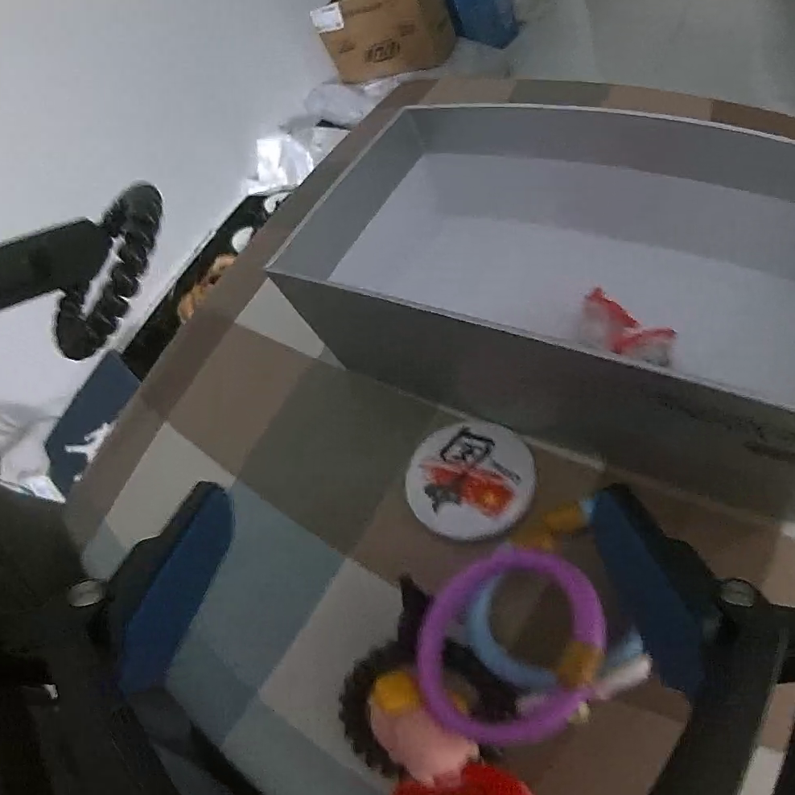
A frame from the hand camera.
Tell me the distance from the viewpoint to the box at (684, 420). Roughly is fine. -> 11 centimetres.
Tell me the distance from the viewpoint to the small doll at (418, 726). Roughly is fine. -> 10 centimetres.
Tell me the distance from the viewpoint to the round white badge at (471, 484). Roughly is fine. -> 15 centimetres.
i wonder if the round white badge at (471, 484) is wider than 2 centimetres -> Yep.
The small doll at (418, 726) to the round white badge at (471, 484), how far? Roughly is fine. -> 7 centimetres.
